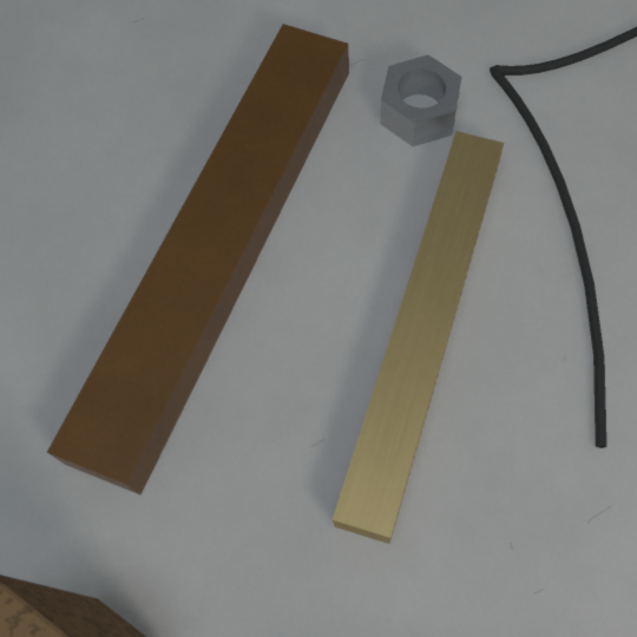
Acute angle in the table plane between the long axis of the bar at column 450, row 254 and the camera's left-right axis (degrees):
72 degrees
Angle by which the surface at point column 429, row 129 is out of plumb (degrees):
0 degrees
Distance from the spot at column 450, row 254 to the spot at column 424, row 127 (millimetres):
63 millimeters
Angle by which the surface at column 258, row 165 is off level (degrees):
0 degrees
